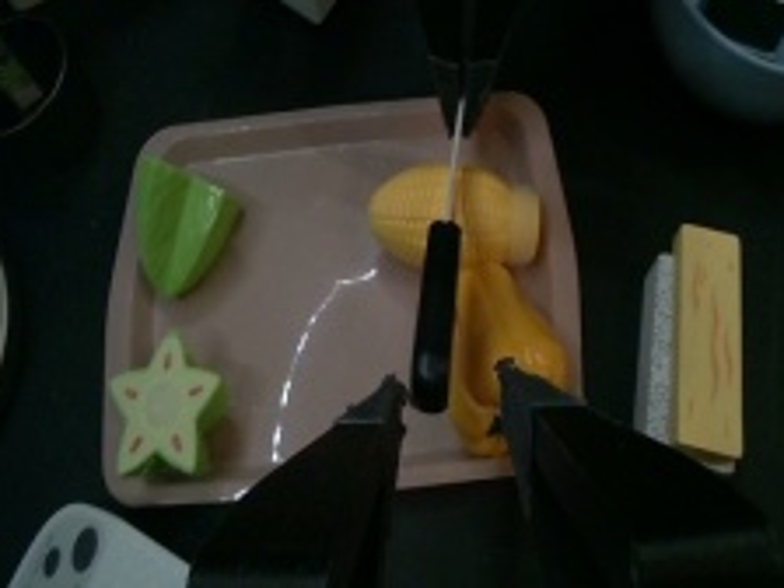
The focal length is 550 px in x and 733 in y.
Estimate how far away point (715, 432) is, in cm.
21.6
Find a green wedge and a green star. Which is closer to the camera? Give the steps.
Green wedge: at (180, 222), depth ≈ 25.0 cm
Green star: at (159, 404), depth ≈ 22.7 cm
Depths: 22.7 < 25.0
Closer: green star
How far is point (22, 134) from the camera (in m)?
0.271
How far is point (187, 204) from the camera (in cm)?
24.9
